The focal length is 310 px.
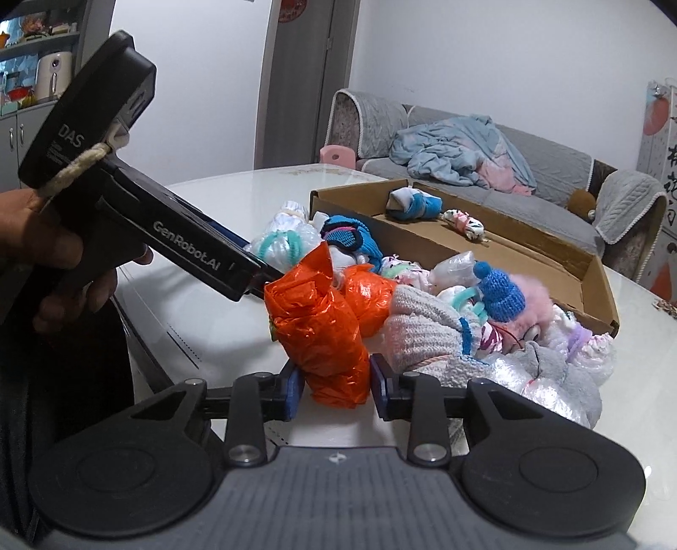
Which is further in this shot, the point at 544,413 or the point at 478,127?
the point at 478,127

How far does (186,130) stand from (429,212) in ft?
4.079

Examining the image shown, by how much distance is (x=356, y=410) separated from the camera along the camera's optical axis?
165 mm

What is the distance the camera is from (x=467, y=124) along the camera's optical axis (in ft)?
4.486

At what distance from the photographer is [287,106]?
6.135 feet

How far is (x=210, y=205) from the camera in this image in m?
0.437

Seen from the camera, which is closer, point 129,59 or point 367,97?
point 129,59

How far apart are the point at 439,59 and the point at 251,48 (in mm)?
1091

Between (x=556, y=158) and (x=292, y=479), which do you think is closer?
(x=292, y=479)

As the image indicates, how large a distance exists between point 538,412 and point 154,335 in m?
0.222

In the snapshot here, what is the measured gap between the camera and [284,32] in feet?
5.435

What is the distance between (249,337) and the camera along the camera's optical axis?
0.207m

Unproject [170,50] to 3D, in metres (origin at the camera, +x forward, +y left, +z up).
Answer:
(0.860, 0.679, 0.983)

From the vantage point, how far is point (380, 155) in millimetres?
1490

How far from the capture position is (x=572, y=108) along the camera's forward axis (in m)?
1.094

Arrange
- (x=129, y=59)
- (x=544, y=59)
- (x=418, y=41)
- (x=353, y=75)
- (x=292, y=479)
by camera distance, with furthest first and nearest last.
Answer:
(x=353, y=75) → (x=418, y=41) → (x=544, y=59) → (x=129, y=59) → (x=292, y=479)

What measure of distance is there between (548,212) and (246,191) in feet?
3.885

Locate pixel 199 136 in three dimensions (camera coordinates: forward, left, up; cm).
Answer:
(121.3, 63.0, 70.9)

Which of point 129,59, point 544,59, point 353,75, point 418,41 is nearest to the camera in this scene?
point 129,59

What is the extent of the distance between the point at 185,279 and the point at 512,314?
0.257m

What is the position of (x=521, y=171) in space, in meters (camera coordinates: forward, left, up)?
(1.309, -0.933, 0.605)

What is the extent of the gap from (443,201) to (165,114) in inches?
48.37

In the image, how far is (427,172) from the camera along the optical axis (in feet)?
3.956
